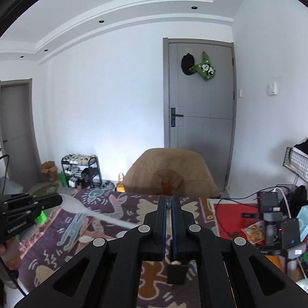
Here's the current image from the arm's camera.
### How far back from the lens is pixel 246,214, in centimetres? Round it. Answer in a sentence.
Pixel 246,214 appears at a camera distance of 42 centimetres.

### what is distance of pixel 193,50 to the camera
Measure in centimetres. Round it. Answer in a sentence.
The distance between the lens and pixel 193,50 is 139 centimetres.

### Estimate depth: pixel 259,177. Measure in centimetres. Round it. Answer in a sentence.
Pixel 259,177 appears at a camera distance of 93 centimetres.

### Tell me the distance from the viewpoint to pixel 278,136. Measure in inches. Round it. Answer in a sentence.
Pixel 278,136 lies at roughly 27 inches from the camera.

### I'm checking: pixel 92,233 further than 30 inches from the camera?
Nope.

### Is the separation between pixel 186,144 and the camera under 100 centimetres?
Nope.

